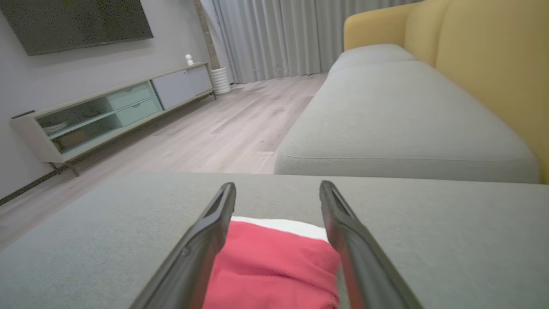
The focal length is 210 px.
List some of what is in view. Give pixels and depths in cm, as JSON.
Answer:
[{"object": "low cabinet", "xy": [107, 111], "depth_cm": 179.2}, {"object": "garment", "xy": [274, 266], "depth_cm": 16.9}]

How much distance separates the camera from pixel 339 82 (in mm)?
966

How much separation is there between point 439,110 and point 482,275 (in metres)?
0.491

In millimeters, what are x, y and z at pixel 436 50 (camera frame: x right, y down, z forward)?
(897, -674, 1131)

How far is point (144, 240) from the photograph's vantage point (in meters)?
0.300

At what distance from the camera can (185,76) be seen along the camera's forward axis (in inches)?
95.41

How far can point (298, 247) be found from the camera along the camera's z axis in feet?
0.576

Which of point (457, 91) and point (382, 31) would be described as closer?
point (457, 91)

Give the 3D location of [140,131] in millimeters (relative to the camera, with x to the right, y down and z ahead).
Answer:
(-1486, -450, 2320)

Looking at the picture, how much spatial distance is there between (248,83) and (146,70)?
179.8 centimetres

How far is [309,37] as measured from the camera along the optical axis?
3082 millimetres

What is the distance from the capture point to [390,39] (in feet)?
6.856

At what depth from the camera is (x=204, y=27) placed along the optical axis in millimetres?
2914

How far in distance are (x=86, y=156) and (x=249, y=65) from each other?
2.723 meters

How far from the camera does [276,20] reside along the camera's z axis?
312.8 centimetres

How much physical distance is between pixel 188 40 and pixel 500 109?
3305 mm

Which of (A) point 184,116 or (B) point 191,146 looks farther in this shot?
(A) point 184,116

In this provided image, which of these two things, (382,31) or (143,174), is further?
(382,31)
